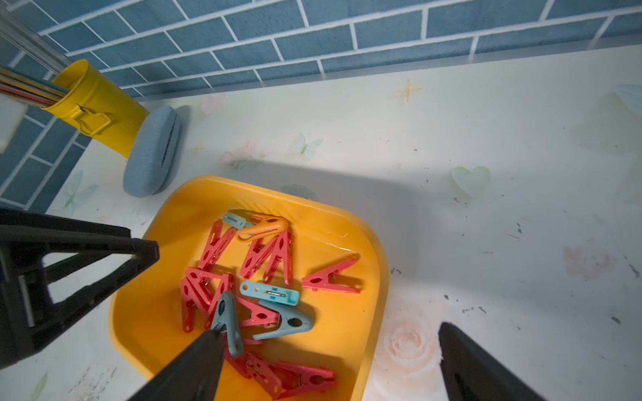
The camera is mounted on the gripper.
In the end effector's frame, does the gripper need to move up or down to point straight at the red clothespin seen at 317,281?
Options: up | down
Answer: down
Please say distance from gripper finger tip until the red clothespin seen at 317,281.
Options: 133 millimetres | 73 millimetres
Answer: 133 millimetres
